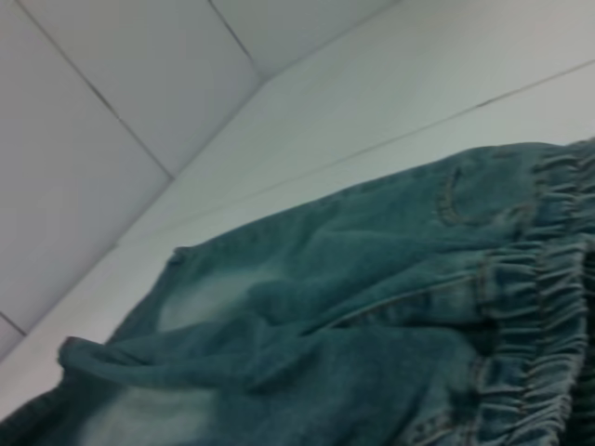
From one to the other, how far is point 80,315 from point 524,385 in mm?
679

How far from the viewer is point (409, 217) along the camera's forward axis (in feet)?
1.20

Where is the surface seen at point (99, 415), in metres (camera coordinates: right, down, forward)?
(-0.169, 0.159, 0.472)

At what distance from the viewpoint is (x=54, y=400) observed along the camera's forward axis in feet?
1.76

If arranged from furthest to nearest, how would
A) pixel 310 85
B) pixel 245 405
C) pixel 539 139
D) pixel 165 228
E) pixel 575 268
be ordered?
pixel 310 85
pixel 165 228
pixel 539 139
pixel 245 405
pixel 575 268

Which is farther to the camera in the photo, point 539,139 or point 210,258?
point 210,258

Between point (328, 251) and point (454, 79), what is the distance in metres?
0.30

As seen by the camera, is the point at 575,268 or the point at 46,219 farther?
the point at 46,219

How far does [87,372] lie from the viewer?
0.52 m

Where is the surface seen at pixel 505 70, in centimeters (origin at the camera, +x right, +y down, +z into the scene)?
(18.6, -14.2, 52.1)

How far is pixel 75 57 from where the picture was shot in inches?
39.73

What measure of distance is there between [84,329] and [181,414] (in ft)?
1.21

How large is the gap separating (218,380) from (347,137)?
0.36 meters

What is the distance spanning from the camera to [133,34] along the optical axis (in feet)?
3.59

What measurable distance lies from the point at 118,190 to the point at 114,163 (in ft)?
0.16

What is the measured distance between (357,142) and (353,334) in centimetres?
35.7

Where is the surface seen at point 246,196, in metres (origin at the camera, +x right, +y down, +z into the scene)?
(-0.072, -0.036, 0.723)

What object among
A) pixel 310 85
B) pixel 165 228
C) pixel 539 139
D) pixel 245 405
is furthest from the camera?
pixel 310 85

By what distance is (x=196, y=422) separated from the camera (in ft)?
1.22

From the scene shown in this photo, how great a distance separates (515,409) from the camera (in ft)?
0.68

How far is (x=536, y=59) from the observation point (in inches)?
19.56

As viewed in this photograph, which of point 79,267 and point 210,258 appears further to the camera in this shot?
point 79,267

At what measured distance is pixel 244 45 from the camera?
4.189 feet
